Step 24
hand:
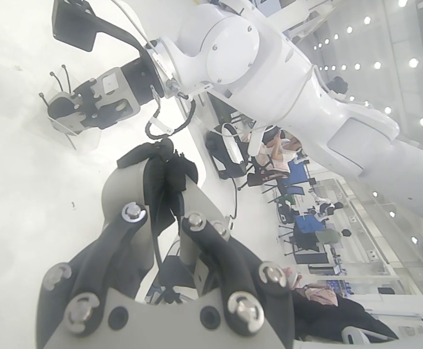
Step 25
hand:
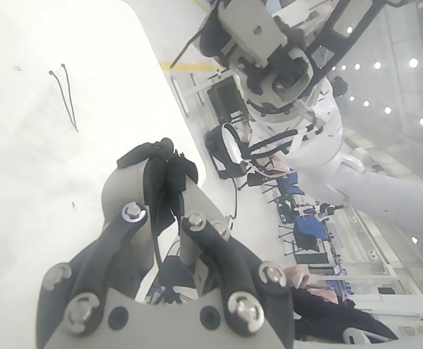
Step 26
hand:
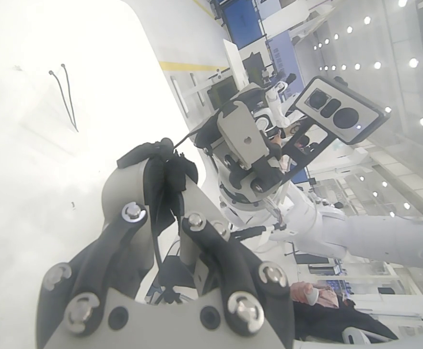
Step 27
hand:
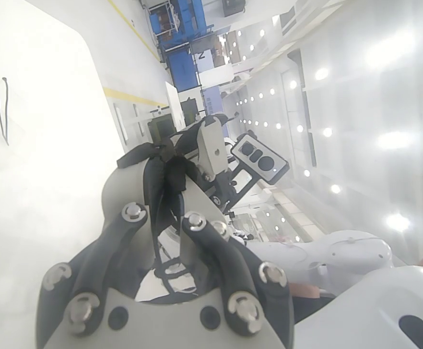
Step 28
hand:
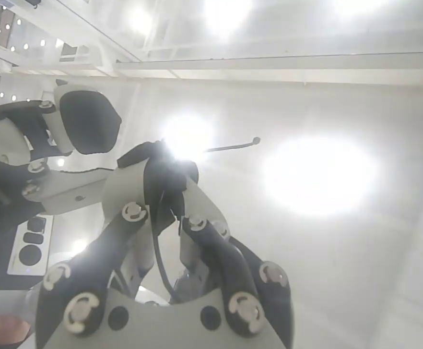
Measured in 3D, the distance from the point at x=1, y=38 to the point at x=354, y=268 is eight hundred forty-two centimetres.
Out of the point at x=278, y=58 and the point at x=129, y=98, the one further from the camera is the point at x=129, y=98.
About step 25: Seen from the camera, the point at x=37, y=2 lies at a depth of thirty centimetres.
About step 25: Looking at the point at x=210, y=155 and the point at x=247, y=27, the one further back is the point at x=210, y=155.
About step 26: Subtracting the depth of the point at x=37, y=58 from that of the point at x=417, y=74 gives four hundred eighty centimetres.
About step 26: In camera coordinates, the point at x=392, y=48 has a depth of five hundred thirty centimetres.
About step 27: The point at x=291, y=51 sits six hundred eight centimetres from the camera.
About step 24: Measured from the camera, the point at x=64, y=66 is thirty-one centimetres away.
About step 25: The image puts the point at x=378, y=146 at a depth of six hundred six centimetres.
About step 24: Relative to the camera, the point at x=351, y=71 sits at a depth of six hundred two centimetres.
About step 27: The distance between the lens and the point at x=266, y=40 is six hundred twenty-three centimetres.
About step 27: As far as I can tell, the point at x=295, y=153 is six hundred seventy-seven centimetres from the camera.
